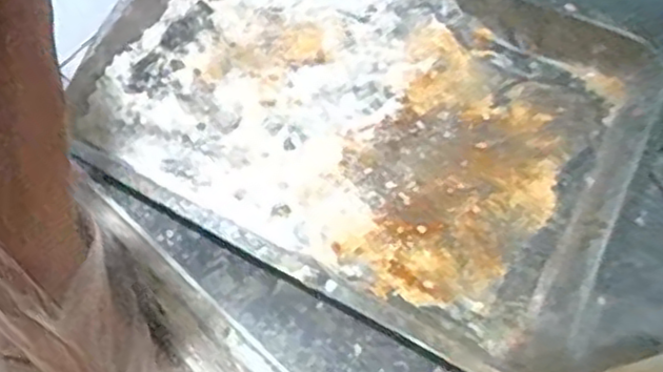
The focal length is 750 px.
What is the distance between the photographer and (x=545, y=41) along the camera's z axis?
60.7 centimetres

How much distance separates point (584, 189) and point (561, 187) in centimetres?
1.5

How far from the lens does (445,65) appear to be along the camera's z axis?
0.603 metres

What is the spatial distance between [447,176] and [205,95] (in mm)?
188

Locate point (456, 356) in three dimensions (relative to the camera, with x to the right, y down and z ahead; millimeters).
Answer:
(72, 102, 469)

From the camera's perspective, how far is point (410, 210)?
550mm

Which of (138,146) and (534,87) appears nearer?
(138,146)

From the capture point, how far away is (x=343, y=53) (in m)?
0.603

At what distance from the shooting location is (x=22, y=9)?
0.976ft

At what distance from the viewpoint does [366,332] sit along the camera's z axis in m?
0.508

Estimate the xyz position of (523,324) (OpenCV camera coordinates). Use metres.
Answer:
(0.121, 0.089, 0.514)

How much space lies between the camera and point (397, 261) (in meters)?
0.528

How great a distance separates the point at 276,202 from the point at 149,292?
0.576 ft

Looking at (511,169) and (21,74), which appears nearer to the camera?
(21,74)

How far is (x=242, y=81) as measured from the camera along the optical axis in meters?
0.577

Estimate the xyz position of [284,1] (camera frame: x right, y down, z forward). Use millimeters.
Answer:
(-39, -151, 616)

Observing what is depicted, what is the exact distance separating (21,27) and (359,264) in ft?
0.953

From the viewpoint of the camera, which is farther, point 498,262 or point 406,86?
point 406,86

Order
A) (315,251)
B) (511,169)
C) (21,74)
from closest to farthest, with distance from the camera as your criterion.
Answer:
1. (21,74)
2. (315,251)
3. (511,169)

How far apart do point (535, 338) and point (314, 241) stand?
15.0 cm

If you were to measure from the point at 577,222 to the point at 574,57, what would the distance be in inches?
5.28

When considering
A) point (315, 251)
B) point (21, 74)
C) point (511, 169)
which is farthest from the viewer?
point (511, 169)

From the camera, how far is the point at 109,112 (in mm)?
534
